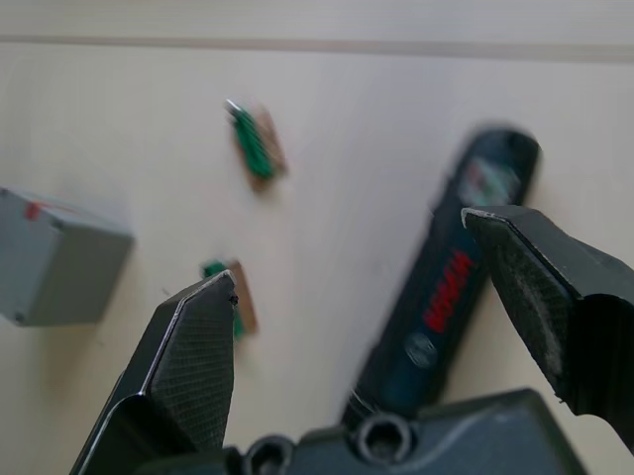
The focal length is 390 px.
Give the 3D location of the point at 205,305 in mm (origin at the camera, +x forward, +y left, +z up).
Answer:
(89, 26, -16)

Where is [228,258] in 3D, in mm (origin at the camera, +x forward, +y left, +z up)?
(226, 51, -14)

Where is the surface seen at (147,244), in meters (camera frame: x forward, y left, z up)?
(0.240, 0.106, -0.007)

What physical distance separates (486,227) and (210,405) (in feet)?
0.24

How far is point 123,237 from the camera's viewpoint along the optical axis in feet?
0.78

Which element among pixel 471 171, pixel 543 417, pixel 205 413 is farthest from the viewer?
pixel 471 171

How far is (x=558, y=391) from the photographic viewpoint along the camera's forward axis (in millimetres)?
69

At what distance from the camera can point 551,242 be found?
0.07 m

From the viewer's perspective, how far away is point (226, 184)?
234 mm

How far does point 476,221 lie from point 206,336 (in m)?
0.07

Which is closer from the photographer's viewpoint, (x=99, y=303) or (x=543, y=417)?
(x=543, y=417)

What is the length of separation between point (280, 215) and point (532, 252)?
164 mm

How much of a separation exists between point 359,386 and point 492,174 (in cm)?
10.9

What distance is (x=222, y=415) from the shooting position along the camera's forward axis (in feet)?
0.27

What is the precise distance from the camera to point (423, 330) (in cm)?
16.0

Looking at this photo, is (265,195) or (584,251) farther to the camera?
(265,195)

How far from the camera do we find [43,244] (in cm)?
20.2

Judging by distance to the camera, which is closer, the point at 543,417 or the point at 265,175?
the point at 543,417

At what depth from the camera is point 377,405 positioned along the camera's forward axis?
161 millimetres

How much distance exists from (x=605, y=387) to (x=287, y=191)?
0.598 ft

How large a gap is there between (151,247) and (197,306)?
0.17m

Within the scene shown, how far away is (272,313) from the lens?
21.4cm

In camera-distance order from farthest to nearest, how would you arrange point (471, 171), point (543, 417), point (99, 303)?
point (99, 303), point (471, 171), point (543, 417)
